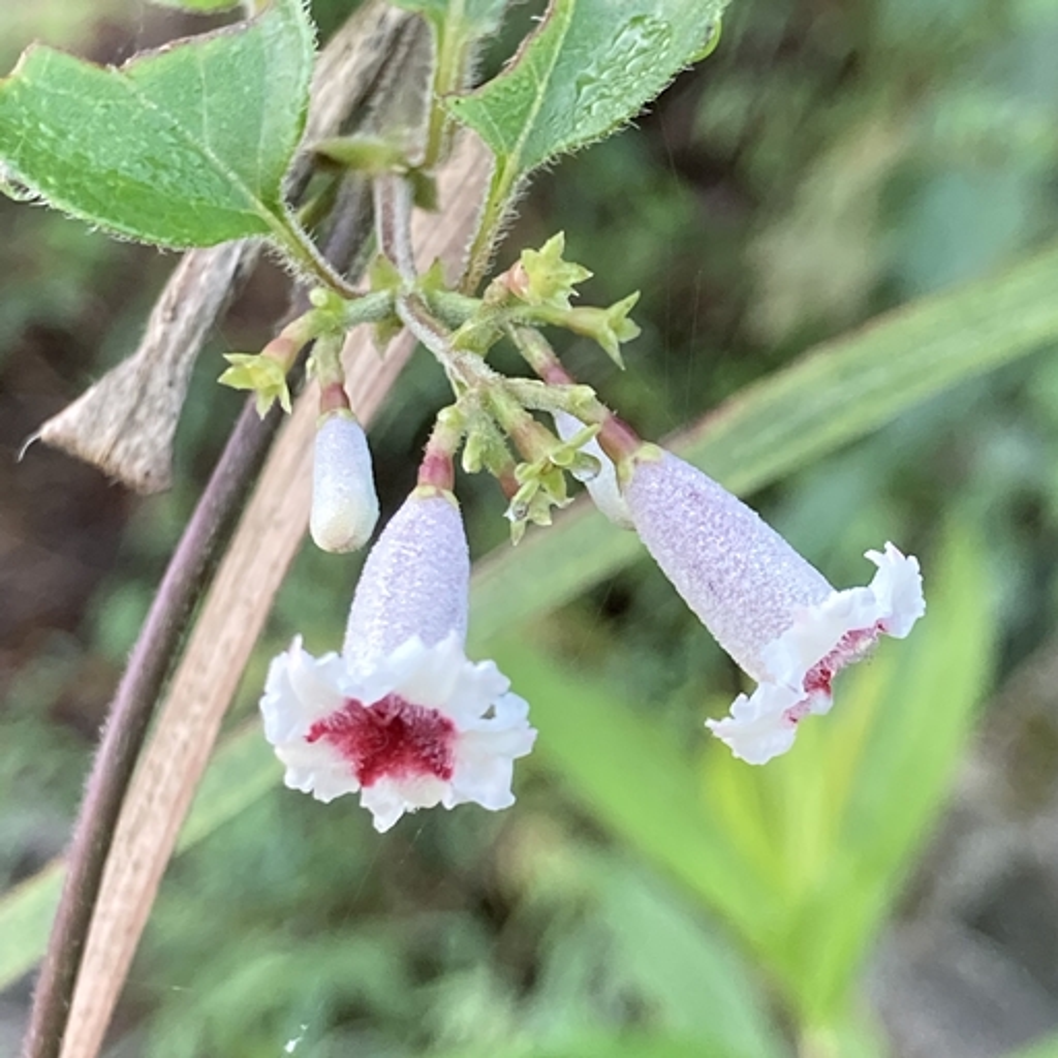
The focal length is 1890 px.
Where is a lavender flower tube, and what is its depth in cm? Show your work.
Location: (401, 685)
Edges: (381, 829), (430, 486)
Size in pixels = √((430 − 381)² + (829 − 486)²) = 346 px
Real size ≈ 1.2 cm
Distance from the camera = focal length × real size / size in pixels = 1890 × 1.2 / 346 = 6.6 cm
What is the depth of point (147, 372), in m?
0.081
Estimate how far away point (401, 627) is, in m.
0.065
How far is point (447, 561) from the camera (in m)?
0.067
